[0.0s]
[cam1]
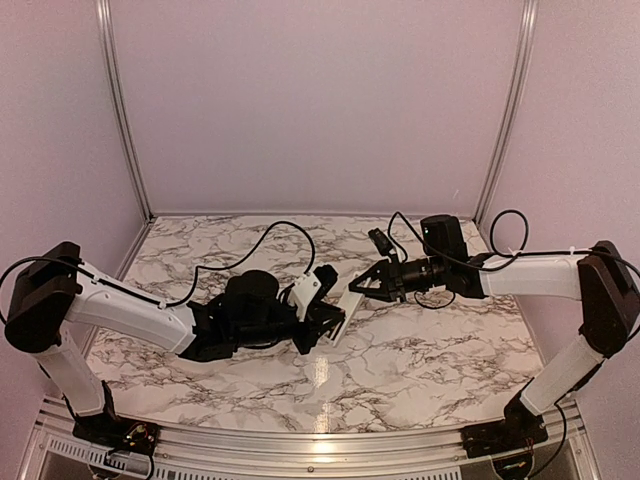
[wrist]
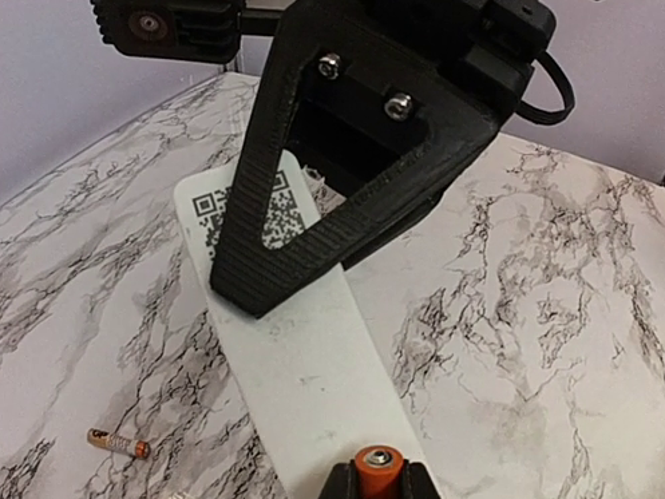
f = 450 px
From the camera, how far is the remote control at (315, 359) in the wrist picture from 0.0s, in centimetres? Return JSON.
{"value_cm": 10.5}
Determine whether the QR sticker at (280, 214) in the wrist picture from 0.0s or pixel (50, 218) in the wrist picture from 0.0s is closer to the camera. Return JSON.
{"value": "QR sticker at (280, 214) in the wrist picture from 0.0s"}
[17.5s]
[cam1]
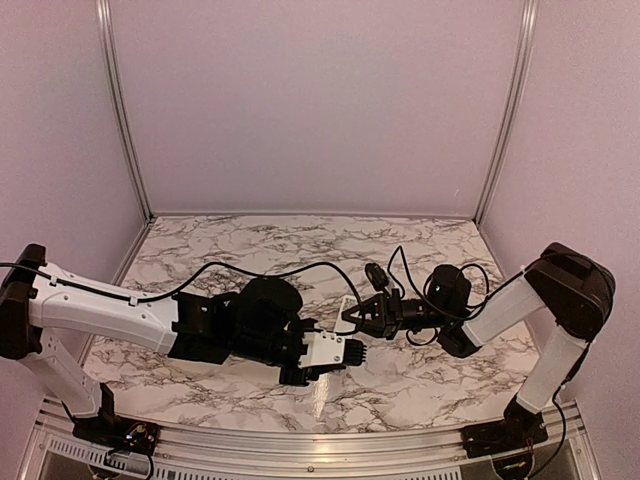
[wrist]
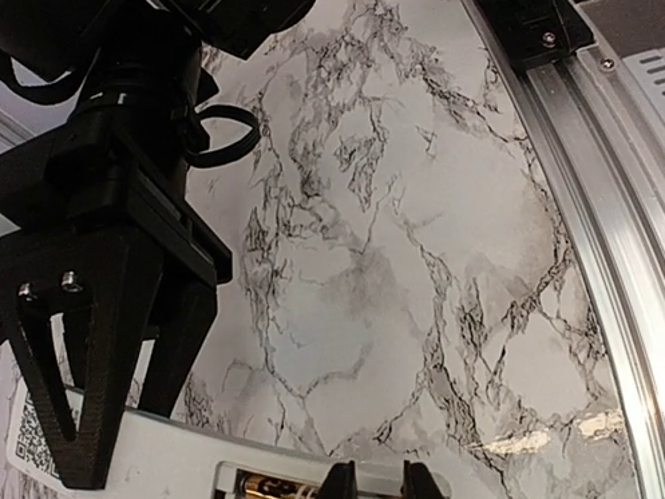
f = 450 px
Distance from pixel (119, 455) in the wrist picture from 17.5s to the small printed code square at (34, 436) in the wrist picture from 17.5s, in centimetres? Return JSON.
{"value_cm": 4.0}
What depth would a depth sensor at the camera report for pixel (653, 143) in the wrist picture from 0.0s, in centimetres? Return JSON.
{"value_cm": 46.8}
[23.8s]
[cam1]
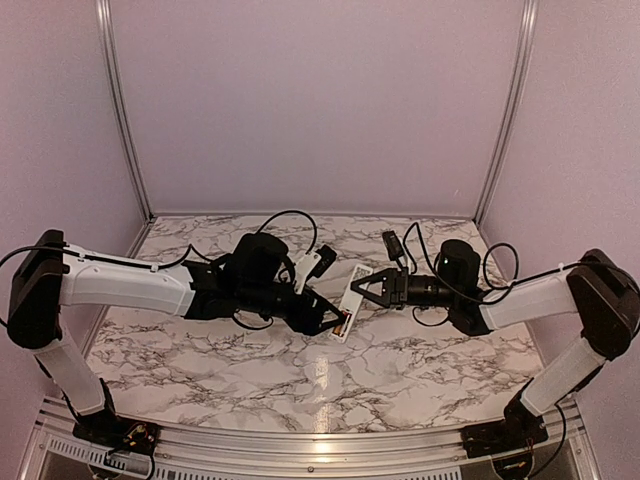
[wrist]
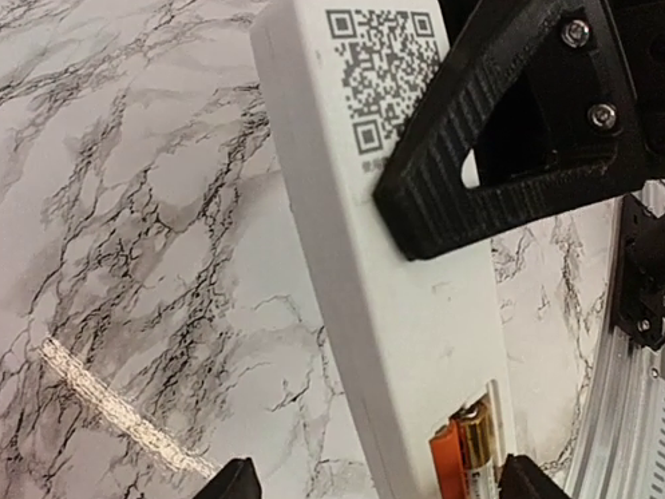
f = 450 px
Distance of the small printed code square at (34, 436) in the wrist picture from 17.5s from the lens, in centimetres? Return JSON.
{"value_cm": 12.3}
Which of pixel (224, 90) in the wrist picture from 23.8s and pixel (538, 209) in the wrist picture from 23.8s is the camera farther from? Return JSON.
{"value": "pixel (224, 90) in the wrist picture from 23.8s"}
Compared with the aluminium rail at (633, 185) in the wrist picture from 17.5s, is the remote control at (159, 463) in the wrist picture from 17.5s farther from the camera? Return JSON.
{"value": false}
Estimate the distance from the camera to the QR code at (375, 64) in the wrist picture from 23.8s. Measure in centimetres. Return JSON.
{"value_cm": 7.2}
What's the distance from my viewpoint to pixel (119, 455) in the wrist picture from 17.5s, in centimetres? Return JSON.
{"value_cm": 11.5}
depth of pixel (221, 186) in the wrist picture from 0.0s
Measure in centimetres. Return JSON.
{"value_cm": 11.4}
